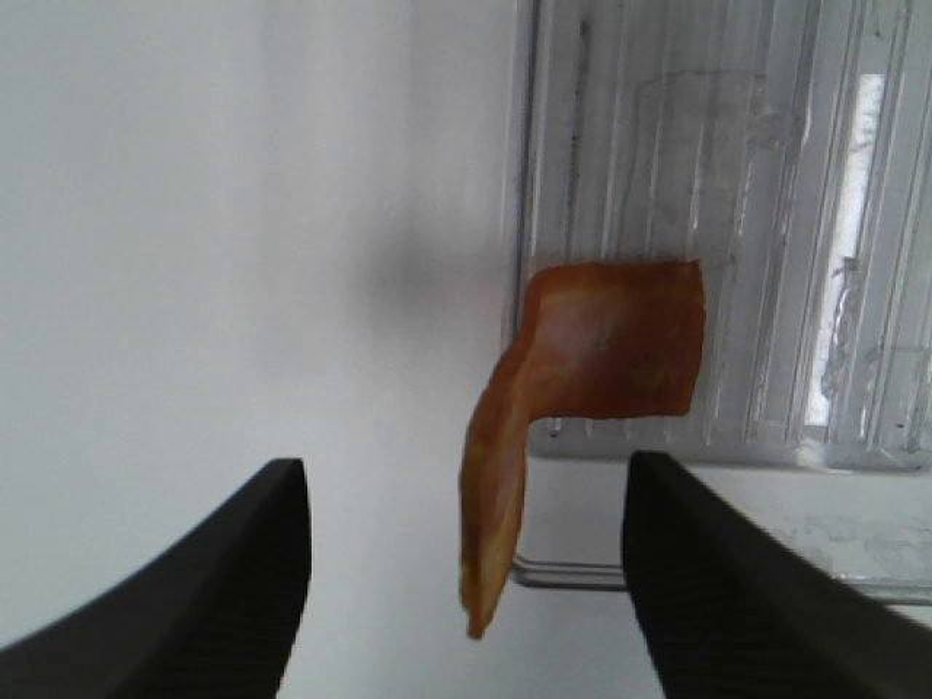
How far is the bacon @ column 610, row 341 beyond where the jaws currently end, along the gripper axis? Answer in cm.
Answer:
7.6 cm
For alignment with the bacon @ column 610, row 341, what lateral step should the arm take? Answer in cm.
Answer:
Right 4.1 cm
